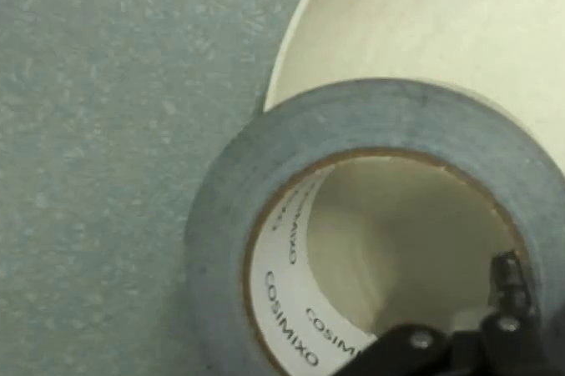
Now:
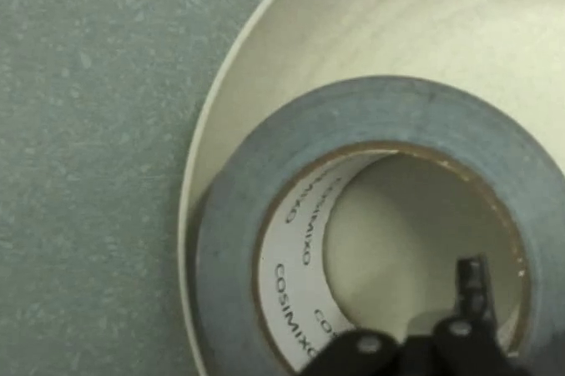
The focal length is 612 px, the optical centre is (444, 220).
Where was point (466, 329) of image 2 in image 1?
on the gripper
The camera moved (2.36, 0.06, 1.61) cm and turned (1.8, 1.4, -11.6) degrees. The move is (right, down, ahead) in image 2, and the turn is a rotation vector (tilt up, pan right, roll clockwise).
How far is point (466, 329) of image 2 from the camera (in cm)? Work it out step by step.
Same point in image 1: it moves with the camera, so can't triangulate
Estimated depth: about 12.4 cm
